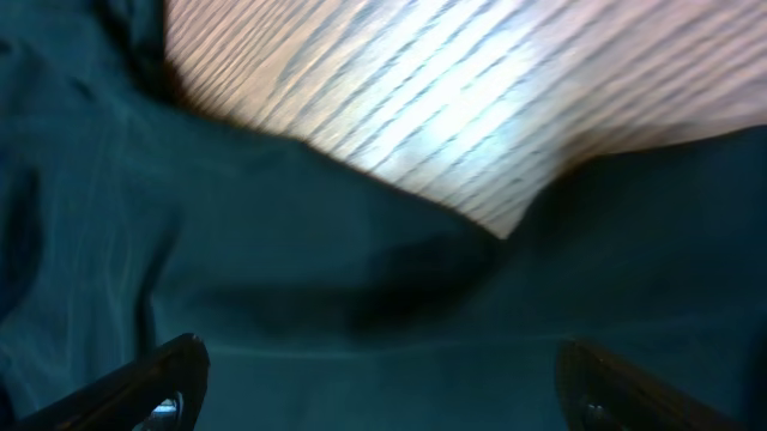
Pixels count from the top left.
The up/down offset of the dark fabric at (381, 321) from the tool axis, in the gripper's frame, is 5.6 centimeters down.
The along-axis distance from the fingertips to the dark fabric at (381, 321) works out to 7.9 centimeters.
